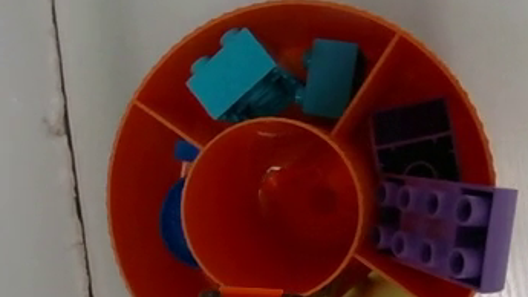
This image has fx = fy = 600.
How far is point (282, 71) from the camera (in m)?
0.235
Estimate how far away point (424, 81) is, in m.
0.233
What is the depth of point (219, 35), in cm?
23.0
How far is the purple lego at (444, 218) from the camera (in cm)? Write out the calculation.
True span: about 3.1 cm
Opposite edges: (437, 275), (449, 181)
Span in the image = sqrt((449 - 437)^2 + (275 - 181)^2) = 95 px
Distance from the camera = focal length * true span / span in the image = 600 * 3.1 / 95 = 19.6 cm
